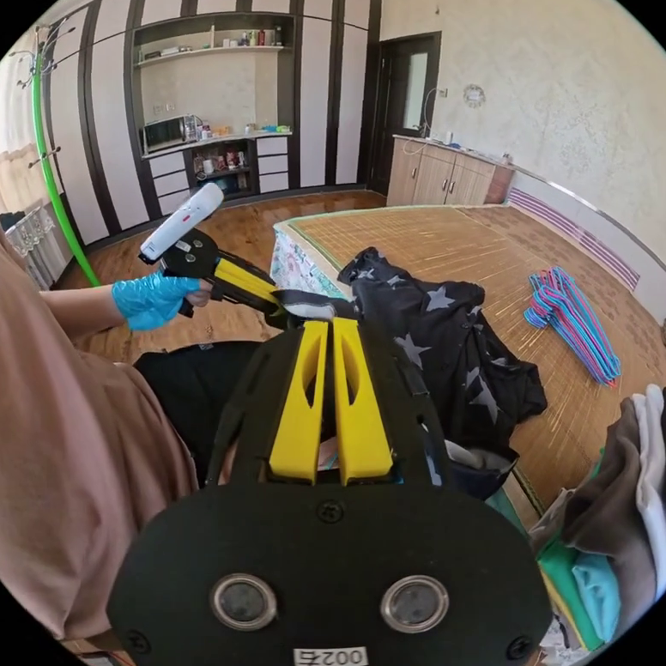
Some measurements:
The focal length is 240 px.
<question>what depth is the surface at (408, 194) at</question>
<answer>about 340 centimeters</answer>
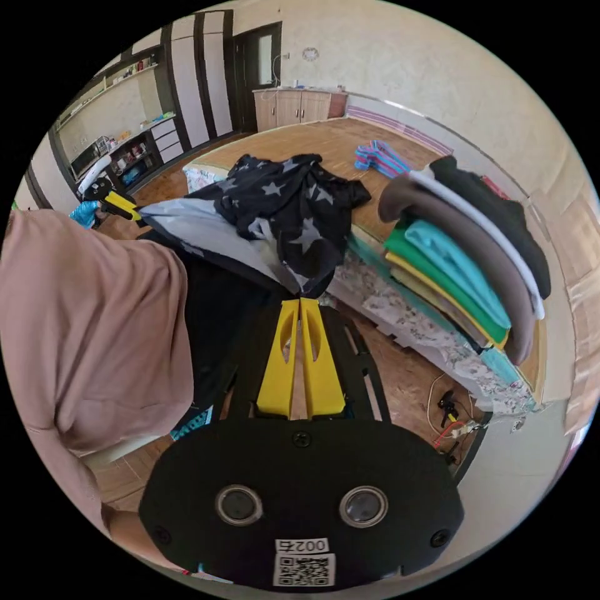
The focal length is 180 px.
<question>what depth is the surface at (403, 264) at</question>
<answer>about 52 centimeters</answer>
